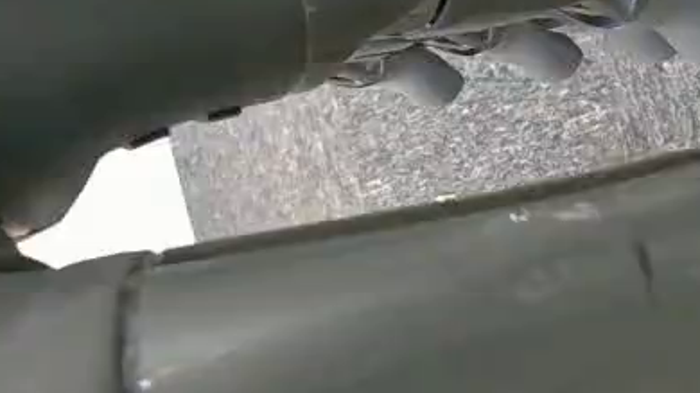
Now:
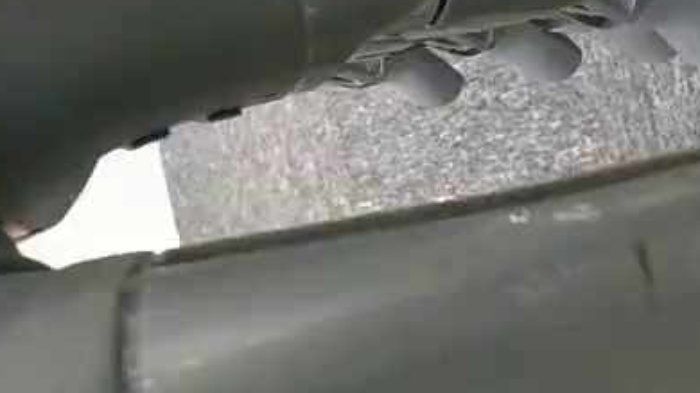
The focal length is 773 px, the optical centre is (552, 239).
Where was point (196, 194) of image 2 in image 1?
[207, 179]
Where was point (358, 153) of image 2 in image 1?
[365, 135]
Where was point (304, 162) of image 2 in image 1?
[312, 143]
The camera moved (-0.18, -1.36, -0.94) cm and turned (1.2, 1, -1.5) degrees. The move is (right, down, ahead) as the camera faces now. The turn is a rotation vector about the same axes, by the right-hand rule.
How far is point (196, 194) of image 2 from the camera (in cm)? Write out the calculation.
Match in image 1: (207, 179)
Lens distortion: small
Without the rotation = (207, 179) rotated by (-1.2, -1, 1.5) degrees = (193, 186)
Parallax in y = 186 - 194 = -8 px, too small to triangulate
Estimated depth ≈ 125.4 cm
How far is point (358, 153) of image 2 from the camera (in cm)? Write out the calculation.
Match in image 1: (365, 135)
Lens distortion: small
Without the rotation = (365, 135) rotated by (-1.2, -1, 1.5) degrees = (354, 146)
Parallax in y = 146 - 153 = -7 px, too small to triangulate
Estimated depth ≈ 97.6 cm
